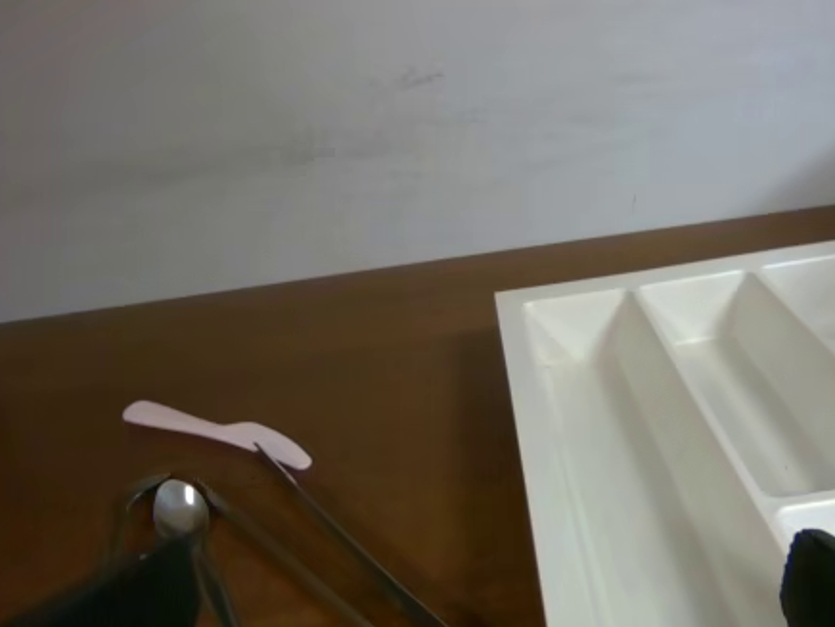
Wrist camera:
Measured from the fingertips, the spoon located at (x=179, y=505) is 30.8 cm away.
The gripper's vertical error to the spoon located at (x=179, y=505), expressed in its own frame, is 15.8 cm down.
